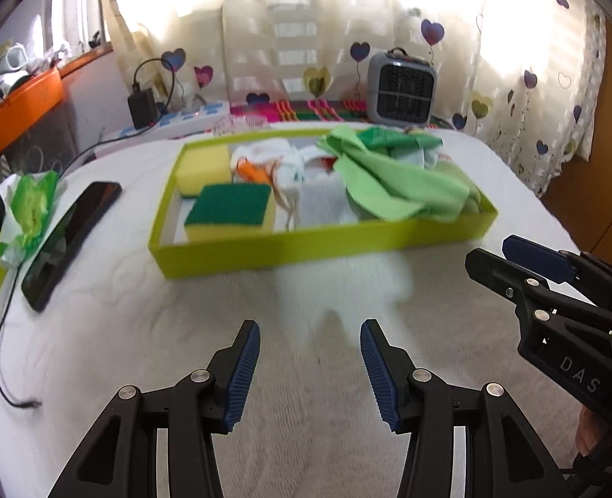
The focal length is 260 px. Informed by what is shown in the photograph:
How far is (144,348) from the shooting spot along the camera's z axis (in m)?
0.132

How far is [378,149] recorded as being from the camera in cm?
20.4

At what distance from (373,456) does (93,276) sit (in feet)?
0.796

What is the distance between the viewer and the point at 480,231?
0.194 m

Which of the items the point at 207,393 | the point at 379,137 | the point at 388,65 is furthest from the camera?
the point at 388,65

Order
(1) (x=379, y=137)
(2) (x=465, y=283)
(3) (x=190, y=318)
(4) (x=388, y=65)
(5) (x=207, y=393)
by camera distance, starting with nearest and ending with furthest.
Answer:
(5) (x=207, y=393) → (3) (x=190, y=318) → (2) (x=465, y=283) → (1) (x=379, y=137) → (4) (x=388, y=65)

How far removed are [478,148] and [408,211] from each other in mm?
345

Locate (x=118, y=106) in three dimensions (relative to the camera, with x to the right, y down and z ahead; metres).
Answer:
(-0.381, -0.295, 0.356)

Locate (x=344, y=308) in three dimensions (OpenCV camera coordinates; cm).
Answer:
(2.5, 3.8, 16.0)

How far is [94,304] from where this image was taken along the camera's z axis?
0.482 ft

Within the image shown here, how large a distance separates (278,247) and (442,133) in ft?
1.337

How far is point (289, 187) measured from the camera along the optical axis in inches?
7.30

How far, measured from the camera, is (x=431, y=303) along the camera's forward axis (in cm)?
16.2

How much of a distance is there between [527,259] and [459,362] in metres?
0.083

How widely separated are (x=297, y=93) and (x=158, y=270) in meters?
0.441

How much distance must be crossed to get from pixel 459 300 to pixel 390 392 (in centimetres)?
12.8

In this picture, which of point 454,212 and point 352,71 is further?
point 352,71

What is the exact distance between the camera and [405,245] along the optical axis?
18.6 cm

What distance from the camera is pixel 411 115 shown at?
0.361 metres

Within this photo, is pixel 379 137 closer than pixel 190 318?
No

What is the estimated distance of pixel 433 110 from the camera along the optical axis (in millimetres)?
501

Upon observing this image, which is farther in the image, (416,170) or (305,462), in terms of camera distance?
(416,170)

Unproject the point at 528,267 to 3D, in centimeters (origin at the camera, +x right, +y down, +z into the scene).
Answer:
(14.8, 1.0, 12.2)
